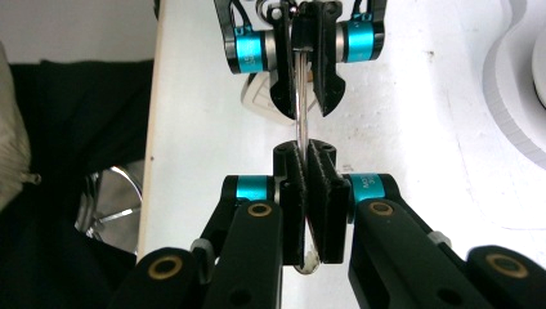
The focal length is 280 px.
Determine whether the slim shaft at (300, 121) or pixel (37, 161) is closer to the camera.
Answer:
slim shaft at (300, 121)
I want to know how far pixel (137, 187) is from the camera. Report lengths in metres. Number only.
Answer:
0.774
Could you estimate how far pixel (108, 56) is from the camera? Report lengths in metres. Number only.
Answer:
1.018
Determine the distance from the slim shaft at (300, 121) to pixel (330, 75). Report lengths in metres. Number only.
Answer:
0.018
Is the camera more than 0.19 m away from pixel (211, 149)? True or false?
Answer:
True
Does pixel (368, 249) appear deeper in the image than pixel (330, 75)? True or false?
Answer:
False
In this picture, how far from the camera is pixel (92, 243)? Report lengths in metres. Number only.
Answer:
0.330
